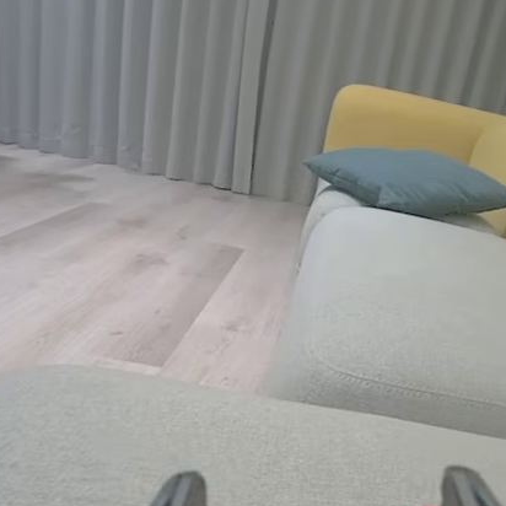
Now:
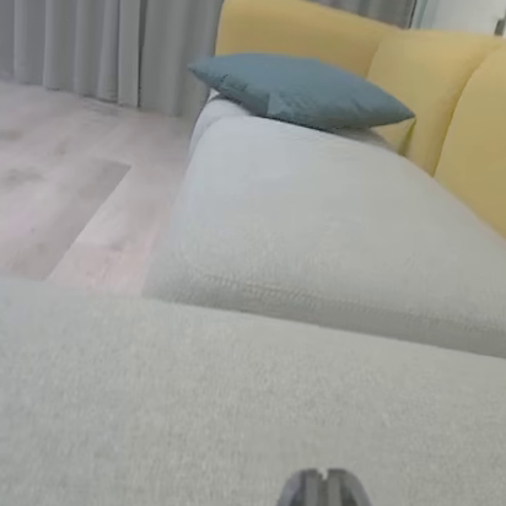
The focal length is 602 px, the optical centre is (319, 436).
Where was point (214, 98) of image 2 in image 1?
[325, 189]
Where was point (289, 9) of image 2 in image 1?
[396, 103]
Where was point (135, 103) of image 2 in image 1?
[248, 190]
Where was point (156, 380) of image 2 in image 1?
[316, 497]
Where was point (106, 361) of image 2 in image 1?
[268, 476]
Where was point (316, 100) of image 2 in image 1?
[425, 189]
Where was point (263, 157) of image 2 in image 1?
[381, 250]
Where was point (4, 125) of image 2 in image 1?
[132, 213]
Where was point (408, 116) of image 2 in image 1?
out of view
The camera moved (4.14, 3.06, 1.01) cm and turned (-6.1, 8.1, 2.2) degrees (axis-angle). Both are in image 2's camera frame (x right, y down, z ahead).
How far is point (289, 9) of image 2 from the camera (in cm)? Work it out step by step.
Same point in image 1: (396, 103)
Lens distortion: too large to triangulate
Depth ~ 246.0 cm
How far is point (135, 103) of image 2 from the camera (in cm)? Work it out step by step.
Same point in image 1: (248, 190)
Lens distortion: small
With the camera's turn undone = (248, 190) rotated by (6.1, -8.1, -2.2) degrees = (142, 108)
Shift in x = 142 - 135 = 7 px, too small to triangulate
Depth ~ 327.2 cm
